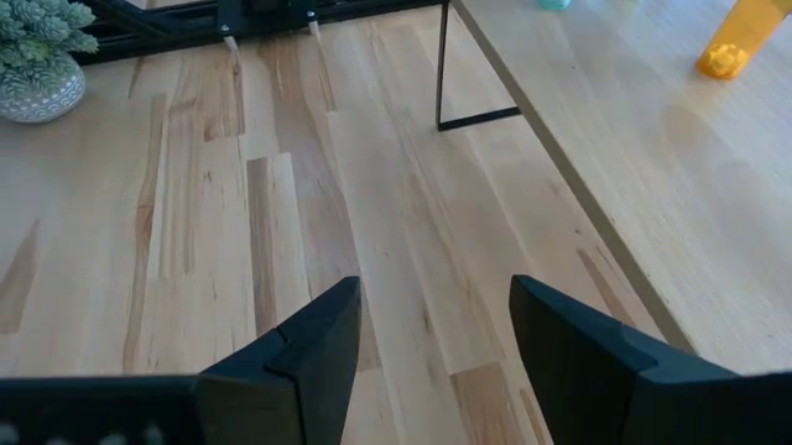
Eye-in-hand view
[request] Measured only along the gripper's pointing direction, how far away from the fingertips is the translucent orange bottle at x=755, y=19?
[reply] 13 cm
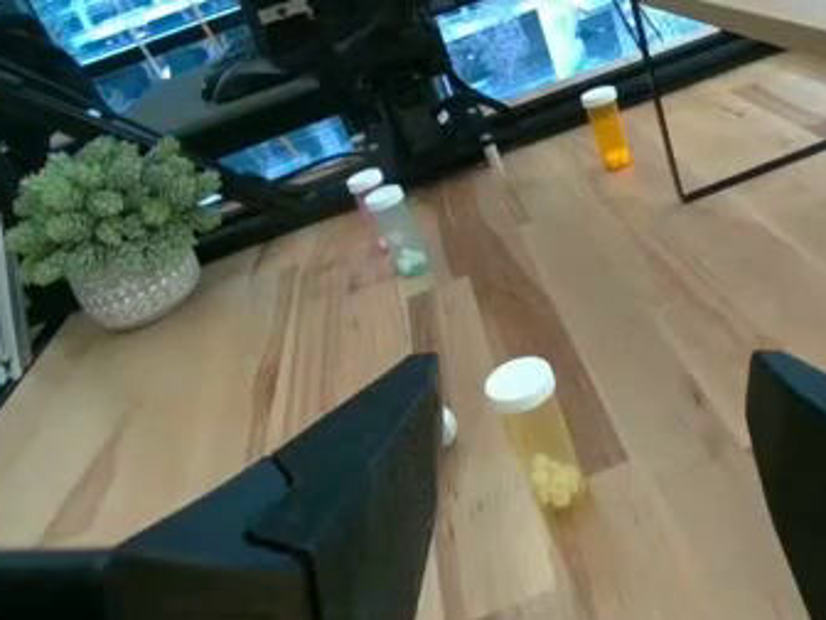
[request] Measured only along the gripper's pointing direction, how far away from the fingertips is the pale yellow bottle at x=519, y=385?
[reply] 17 cm
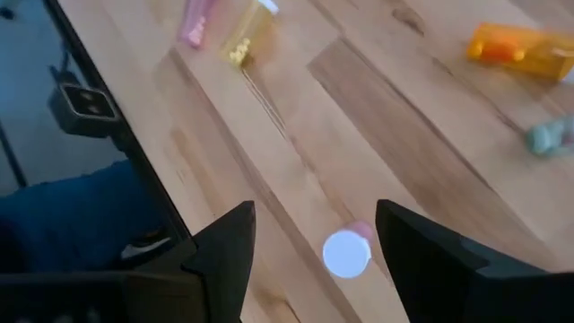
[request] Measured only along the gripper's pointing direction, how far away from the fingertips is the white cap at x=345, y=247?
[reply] 4 cm
